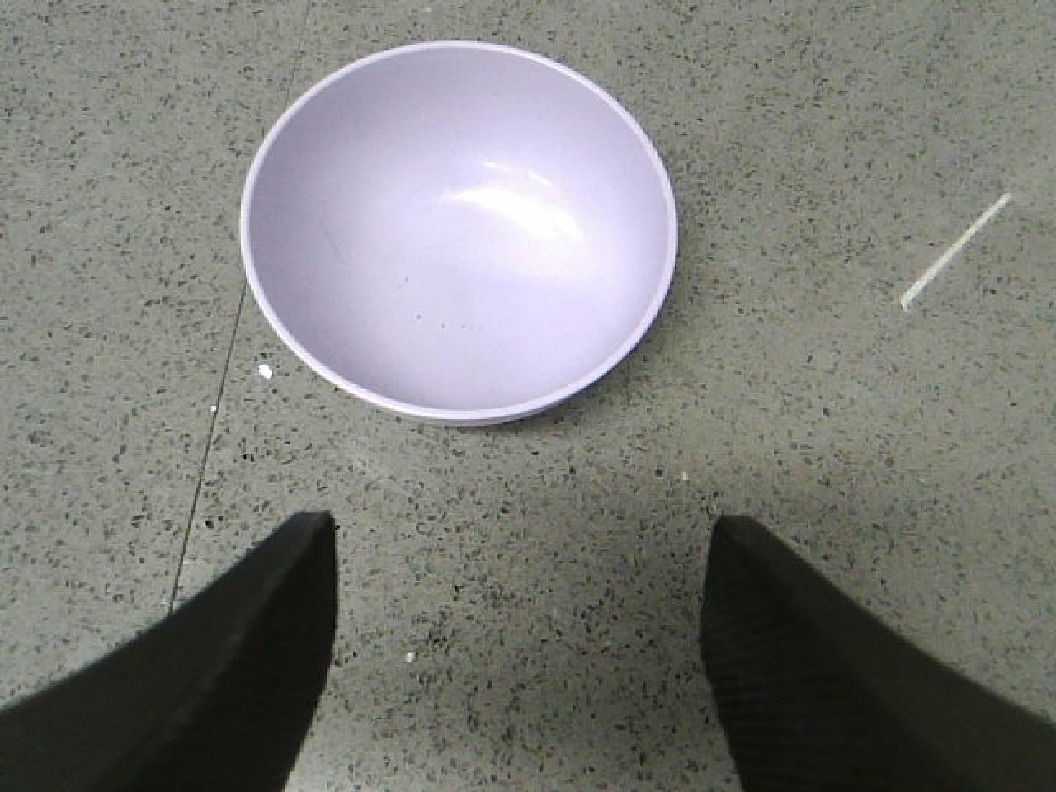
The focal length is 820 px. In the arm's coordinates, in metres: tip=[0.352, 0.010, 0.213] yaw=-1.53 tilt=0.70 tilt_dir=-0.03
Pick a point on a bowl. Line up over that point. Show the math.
Bowl: at (459, 223)
Spot straight below the gripper: (489, 613)
Offset right in the picture ≈ -0.015 m
Offset up in the picture ≈ 0.138 m
Picture right, in the arm's axes = (cos(yaw), sin(yaw)) = (cos(-1.53), sin(-1.53)) = (0.041, -0.999)
Picture up, in the arm's axes = (-sin(yaw), cos(yaw)) = (0.999, 0.041)
Move = offset right · picture right + offset up · picture up = -0.015 · (0.041, -0.999) + 0.138 · (0.999, 0.041) = (0.137, 0.021) m
New position = tip + move = (0.352, 0.010) + (0.137, 0.021) = (0.489, 0.031) m
Distance to move = √(0.137² + 0.021²) = 0.139 m
Lined up already (within 0.02 m)? 0.139 ≥ 0.02, so no
